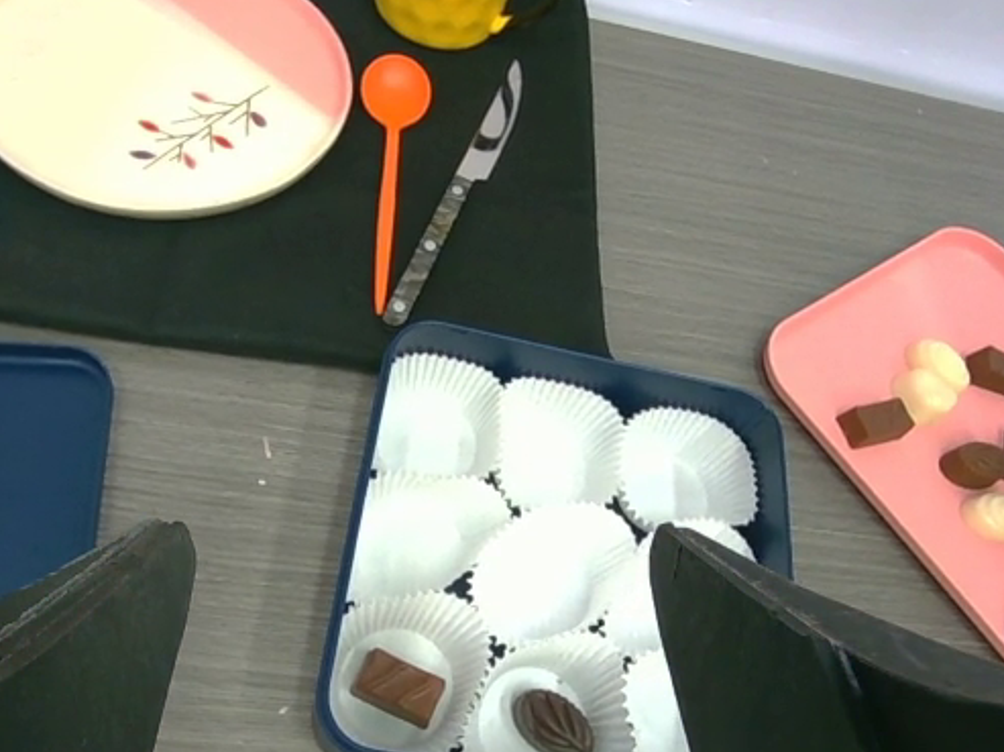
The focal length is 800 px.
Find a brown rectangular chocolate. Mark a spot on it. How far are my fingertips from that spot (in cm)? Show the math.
Where the fingertips would meet: at (419, 545), depth ~ 14.9 cm
Brown rectangular chocolate: at (392, 685), depth ~ 32.0 cm
Forward = object depth - fingertip depth = 32.0 - 14.9 = 17.1 cm
Right of the fingertips ~ -1.5 cm
Down from the fingertips ~ 7.7 cm
Straight-line distance = sqrt(forward**2 + right**2 + down**2) = sqrt(17.1**2 + (-1.5)**2 + 7.7**2) = 18.8 cm
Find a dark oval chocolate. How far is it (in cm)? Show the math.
Location: (554, 728)
Opposite edges: (532, 746), (572, 706)
Size in the image = sqrt((572 - 532)**2 + (746 - 706)**2) = 57 px
True size ~ 2.3 cm
Distance from the camera = focal length * true size / size in the image = 800 * 2.3 / 57 = 32.3 cm
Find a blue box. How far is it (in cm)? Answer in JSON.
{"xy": [628, 386], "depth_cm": 37.7}
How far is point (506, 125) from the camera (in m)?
0.481
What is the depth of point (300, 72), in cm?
46.1
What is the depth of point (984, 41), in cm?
59.4
